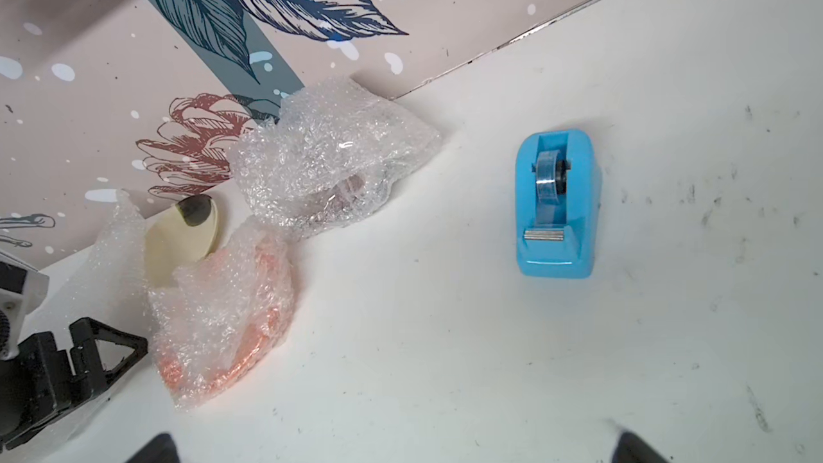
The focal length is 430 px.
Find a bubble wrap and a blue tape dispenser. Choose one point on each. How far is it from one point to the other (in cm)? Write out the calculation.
Bubble wrap: at (319, 166), depth: about 41.2 cm
Blue tape dispenser: at (554, 166), depth: about 30.8 cm
Difference across the image: about 18.6 cm
Depth difference = 41.2 - 30.8 = 10.4 cm
Straight-line distance = sqrt(difference across the image^2 + depth difference^2) = sqrt(18.6^2 + 10.4^2) = 21.3 cm
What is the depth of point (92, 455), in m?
0.442
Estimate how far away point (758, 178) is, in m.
0.287
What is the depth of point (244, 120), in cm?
57.7
